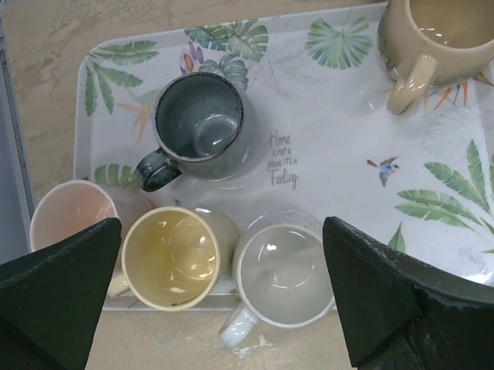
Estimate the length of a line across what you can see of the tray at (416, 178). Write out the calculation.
Real size ≈ 22.0 cm
Edge pixels: (288, 209), (331, 11)
Apparent size = √((331 - 288)² + (209 - 11)²) = 203 px
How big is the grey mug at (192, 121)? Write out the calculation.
Real size ≈ 9.3 cm
Edge pixels: (184, 75), (202, 179)
Apparent size = √((202 - 184)² + (179 - 75)²) = 106 px
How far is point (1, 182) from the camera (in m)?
0.424
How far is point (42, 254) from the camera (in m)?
0.099
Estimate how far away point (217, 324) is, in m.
0.344
